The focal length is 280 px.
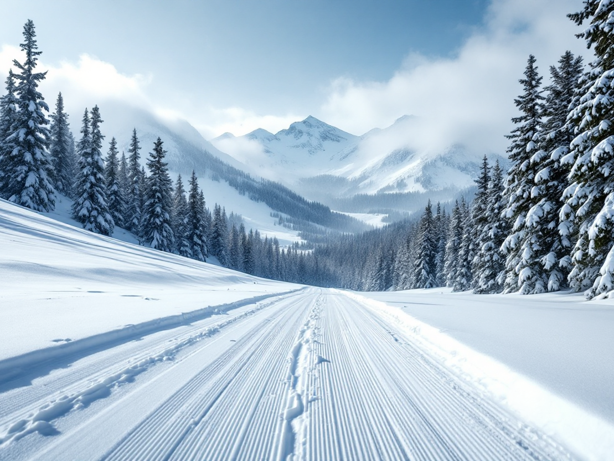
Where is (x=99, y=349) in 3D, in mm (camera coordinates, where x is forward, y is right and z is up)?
(3615, -2698, -1553)

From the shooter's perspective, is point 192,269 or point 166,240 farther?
point 166,240

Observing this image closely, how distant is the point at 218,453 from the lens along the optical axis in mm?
1853

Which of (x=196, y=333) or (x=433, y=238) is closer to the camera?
(x=196, y=333)

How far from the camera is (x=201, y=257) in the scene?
134ft

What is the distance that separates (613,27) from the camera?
9308mm

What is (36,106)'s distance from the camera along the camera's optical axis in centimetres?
2438

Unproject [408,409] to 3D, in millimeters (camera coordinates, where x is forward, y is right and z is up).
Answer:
(2589, 936, -1657)

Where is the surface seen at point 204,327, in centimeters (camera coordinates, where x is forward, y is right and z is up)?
(551, -203, -191)

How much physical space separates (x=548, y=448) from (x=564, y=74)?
2256 centimetres

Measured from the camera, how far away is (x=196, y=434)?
2050mm

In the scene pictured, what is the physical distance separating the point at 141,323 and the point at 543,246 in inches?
750

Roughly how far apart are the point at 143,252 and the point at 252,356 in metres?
21.0

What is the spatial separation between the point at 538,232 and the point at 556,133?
5.43 meters

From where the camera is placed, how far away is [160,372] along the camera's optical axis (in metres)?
3.15

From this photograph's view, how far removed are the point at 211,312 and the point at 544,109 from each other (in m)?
21.6

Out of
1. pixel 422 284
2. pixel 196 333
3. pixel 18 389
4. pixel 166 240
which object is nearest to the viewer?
pixel 18 389

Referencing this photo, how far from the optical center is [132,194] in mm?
41825

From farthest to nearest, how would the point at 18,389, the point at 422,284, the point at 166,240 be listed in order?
the point at 422,284
the point at 166,240
the point at 18,389

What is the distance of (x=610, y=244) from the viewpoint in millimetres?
9578

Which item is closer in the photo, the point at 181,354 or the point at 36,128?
the point at 181,354

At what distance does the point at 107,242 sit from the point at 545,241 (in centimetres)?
2792

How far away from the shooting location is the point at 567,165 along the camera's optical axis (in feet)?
40.6
